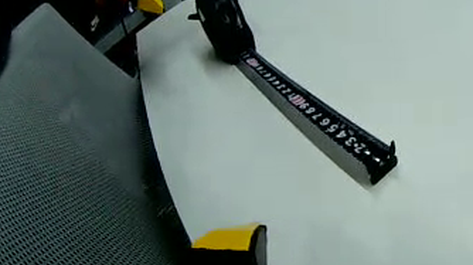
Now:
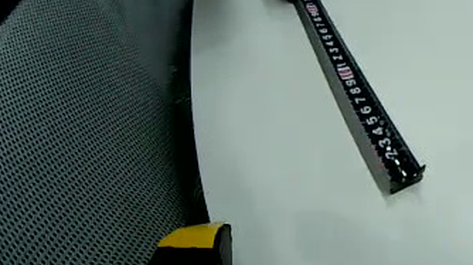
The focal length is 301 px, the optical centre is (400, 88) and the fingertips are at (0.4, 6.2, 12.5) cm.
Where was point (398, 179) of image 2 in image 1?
[376, 168]
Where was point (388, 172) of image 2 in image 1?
[363, 163]
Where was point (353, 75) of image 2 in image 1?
[304, 99]
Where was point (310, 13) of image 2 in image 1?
[252, 65]
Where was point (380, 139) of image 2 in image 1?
[345, 140]
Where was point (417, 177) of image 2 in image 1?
[391, 160]
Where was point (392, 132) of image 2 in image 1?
[355, 130]
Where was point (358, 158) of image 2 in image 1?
[331, 164]
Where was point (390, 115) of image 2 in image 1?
[348, 117]
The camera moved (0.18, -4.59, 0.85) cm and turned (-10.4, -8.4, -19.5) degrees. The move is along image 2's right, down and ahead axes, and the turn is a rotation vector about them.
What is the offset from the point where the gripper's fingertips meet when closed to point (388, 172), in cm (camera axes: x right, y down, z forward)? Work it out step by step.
Match in image 1: (363, 163)
Lens distortion: small
With the camera's turn undone = (363, 163) rotated by (10.4, 8.4, 19.5) degrees = (394, 99)
Parallax in y = 99 − 172 = -73 px
Pixels from centre = 99 − 88 = 11 px
Depth = (focal length × move down − pixels from centre × move ahead) / parallax = (301 × (-4.59) − 11 × 0.85) / (-73) = (-1381.59 − 9.35) / (-73) = -1390.94 / (-73) = 19.1 cm
Right of the camera = (x − centre x) × depth / focal length = (388 − 400) × 19.1 / 301 = -0.8 cm
Down from the camera = (y − centre y) × depth / focal length = (172 − 88) × 19.1 / 301 = 5.3 cm
Offset = (right, down, depth) − fingertips = (-0.8, 5.3, 19.1) − (0.4, 6.2, 12.5) = (-1.2, -0.9, 6.6) cm
Would closing now pinch that exact spot? no
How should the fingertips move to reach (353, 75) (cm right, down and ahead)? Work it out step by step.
Match in image 1: (304, 99)
Lens distortion: small
With the camera's turn undone = (304, 99) rotated by (10.4, 8.4, 19.5) degrees = (360, 21)
Parallax in y = 21 − 75 = -54 px
Pixels from centre = 21 − 88 = -67 px
Depth = (focal length × move down − pixels from centre × move ahead) / parallax = (301 × (-4.59) − (-67) × 0.85) / (-54) = (-1381.59 − (-56.95)) / (-54) = -1324.64 / (-54) = 24.5 cm
Right of the camera = (x − centre x) × depth / focal length = (353 − 400) × 24.5 / 301 = -3.8 cm
Down from the camera = (y − centre y) × depth / focal length = (75 − 88) × 24.5 / 301 = -1.1 cm
Offset = (right, down, depth) − fingertips = (-3.8, -1.1, 24.5) − (0.4, 6.2, 12.5) = (-4.2, -7.3, 12.0) cm
Would closing now pinch that exact spot? no
